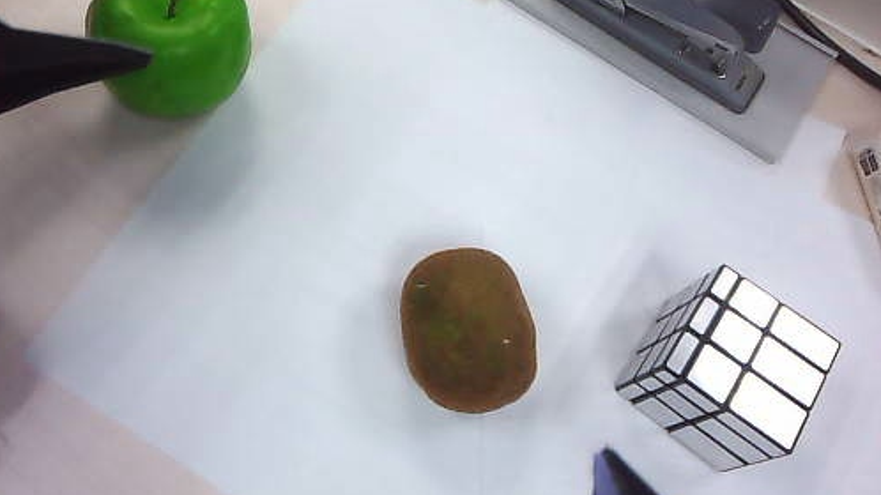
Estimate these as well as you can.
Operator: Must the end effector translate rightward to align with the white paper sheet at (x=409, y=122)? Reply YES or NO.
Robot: YES
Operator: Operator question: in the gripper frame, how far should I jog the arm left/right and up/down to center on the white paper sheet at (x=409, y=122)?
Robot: Right by 3 centimetres / down by 14 centimetres
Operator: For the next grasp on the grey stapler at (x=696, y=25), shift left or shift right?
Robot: Right
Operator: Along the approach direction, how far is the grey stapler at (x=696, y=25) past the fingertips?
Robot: Approximately 35 centimetres
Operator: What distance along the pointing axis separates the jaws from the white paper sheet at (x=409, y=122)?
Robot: Approximately 32 centimetres
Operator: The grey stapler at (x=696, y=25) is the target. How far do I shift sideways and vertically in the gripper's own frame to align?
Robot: Right by 19 centimetres / down by 9 centimetres
